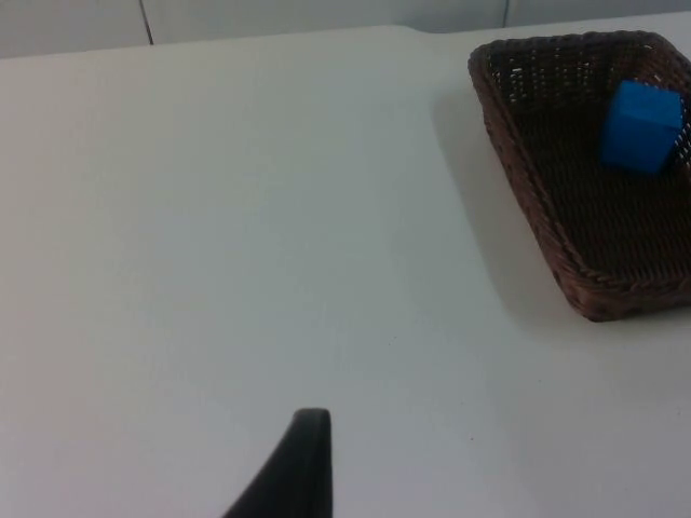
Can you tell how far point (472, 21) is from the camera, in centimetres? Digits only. 76.4
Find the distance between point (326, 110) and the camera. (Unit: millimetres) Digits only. 648
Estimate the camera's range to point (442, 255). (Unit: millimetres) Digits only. 525
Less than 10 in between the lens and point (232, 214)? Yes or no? No.
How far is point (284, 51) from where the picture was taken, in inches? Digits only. 28.2
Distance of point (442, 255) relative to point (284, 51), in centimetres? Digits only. 32.9
